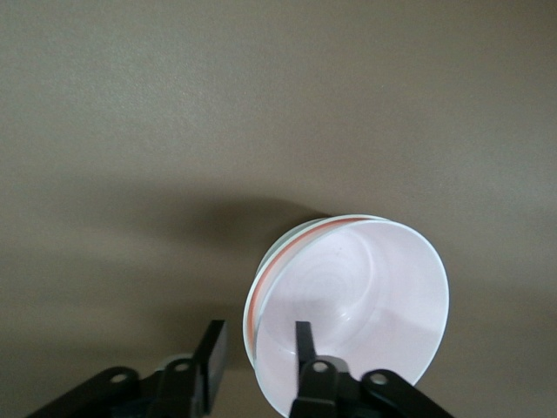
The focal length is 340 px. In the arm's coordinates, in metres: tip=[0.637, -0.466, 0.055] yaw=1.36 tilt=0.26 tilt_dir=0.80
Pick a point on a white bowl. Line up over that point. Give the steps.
White bowl: pixel (262, 282)
Going straight down, the gripper lands at: (259, 336)
Gap right in the picture ≈ 0.004 m
Gap up in the picture ≈ 0.024 m
Picture right, in the arm's axes = (cos(yaw), sin(yaw)) = (cos(1.36), sin(1.36)) = (0.209, 0.978)
Picture up, in the arm's axes = (-sin(yaw), cos(yaw)) = (-0.978, 0.209)
Move = gap right · picture right + gap up · picture up = 0.004 · (0.209, 0.978) + 0.024 · (-0.978, 0.209) = (-0.023, 0.009) m
New position = tip + move = (0.637, -0.466) + (-0.023, 0.009) = (0.614, -0.457) m
Distance to move = √((-0.023)² + 0.009²) = 0.025 m
Lined up before the move (within 0.02 m)? 0.025 ≥ 0.02, so no
